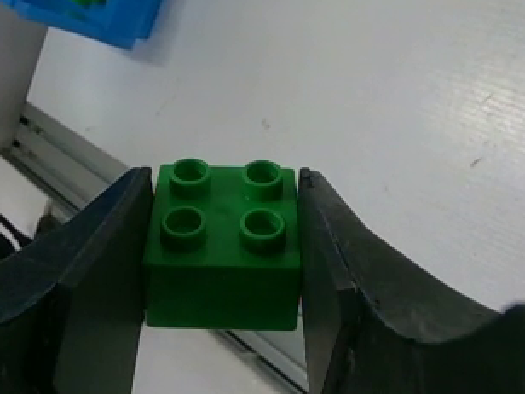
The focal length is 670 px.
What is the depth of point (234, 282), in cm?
12.8
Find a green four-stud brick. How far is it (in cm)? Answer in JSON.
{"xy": [222, 241], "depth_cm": 13.2}
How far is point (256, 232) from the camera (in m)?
0.135
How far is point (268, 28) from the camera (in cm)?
49.7
